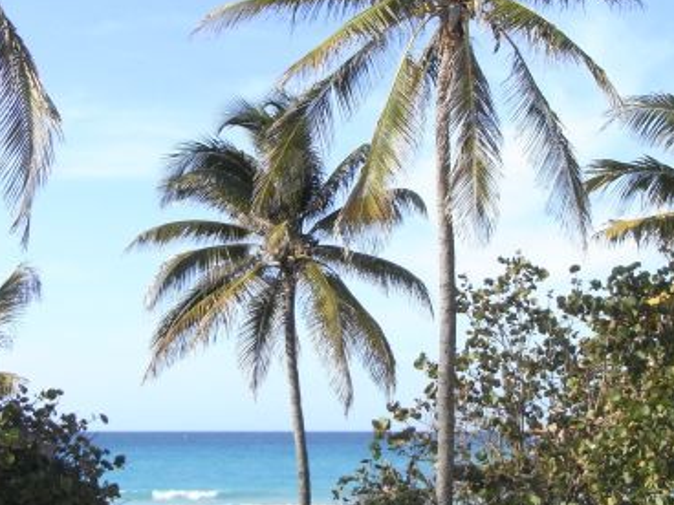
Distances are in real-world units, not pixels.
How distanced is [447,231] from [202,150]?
6.21m

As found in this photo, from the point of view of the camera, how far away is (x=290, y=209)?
19.3 meters

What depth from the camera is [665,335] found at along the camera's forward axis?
1519 cm

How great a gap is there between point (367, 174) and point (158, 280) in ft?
22.2

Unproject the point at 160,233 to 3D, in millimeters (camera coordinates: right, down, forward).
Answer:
(-3029, -357, 19859)

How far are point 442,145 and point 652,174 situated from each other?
2.93 meters

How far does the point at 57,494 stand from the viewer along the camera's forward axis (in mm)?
16086

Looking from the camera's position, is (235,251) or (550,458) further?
(235,251)

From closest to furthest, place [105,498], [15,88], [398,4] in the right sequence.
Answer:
[15,88], [398,4], [105,498]

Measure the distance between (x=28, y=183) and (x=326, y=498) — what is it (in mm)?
49597

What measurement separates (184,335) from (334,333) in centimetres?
261

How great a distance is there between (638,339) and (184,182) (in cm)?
829

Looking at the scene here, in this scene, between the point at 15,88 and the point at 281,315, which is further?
the point at 281,315

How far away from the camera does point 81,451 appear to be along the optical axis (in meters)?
17.0

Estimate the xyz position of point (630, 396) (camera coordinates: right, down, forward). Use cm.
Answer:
(385, 188, 1471)

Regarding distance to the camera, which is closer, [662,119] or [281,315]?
[662,119]

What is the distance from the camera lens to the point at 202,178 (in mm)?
19325

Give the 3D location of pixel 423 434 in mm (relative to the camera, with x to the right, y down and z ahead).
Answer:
(1276, 2619, 16554)

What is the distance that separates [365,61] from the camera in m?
14.2

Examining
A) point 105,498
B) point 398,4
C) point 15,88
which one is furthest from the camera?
point 105,498

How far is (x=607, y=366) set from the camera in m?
15.3

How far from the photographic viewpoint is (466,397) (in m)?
16.3

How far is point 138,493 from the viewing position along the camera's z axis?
60.3m
